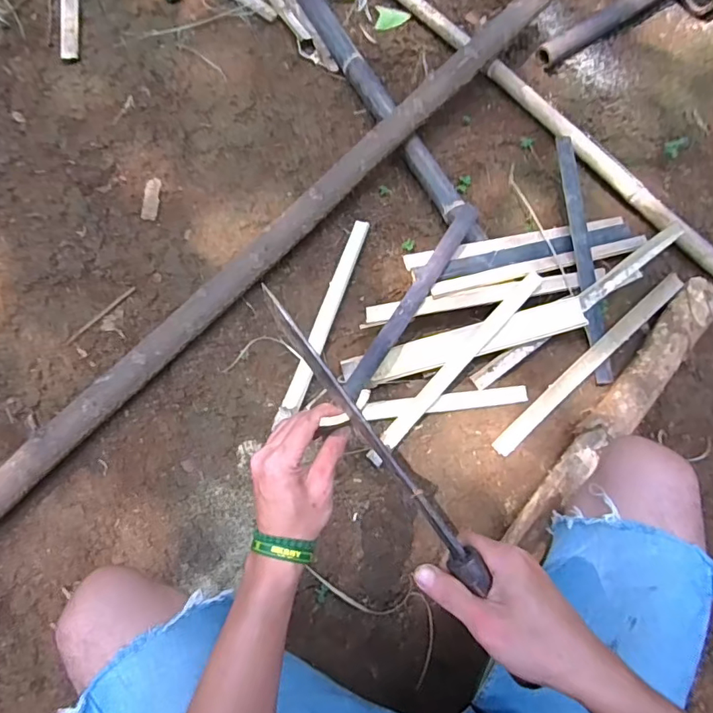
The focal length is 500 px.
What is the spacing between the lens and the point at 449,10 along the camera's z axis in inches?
43.02

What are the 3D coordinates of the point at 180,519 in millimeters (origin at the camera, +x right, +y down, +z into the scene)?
(-285, 264, 804)

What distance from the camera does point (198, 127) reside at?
100.4 cm

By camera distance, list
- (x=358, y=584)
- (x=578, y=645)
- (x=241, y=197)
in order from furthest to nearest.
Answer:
(x=241, y=197) → (x=358, y=584) → (x=578, y=645)

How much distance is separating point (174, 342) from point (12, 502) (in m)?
0.354

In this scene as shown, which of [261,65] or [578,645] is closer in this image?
[578,645]

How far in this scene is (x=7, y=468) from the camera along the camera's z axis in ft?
2.527

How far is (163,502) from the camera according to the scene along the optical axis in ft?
2.679

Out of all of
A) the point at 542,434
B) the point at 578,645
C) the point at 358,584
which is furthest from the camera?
the point at 542,434

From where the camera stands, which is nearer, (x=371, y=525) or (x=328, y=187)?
(x=371, y=525)

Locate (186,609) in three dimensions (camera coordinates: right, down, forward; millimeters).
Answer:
(-180, 267, 523)

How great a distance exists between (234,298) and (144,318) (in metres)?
0.178

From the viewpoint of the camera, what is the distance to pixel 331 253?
951mm

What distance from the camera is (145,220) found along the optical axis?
958mm

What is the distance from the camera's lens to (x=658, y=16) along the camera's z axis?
109.0 centimetres

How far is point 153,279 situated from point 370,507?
566 mm

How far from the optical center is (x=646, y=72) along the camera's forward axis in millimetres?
1047

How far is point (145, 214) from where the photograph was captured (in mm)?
961

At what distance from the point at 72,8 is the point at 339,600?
127.0cm

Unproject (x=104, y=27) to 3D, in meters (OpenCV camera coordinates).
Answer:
(-0.521, -0.679, 1.044)

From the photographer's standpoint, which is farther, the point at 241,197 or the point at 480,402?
the point at 241,197

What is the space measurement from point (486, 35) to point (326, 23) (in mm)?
324

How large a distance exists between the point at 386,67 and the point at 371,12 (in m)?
0.123
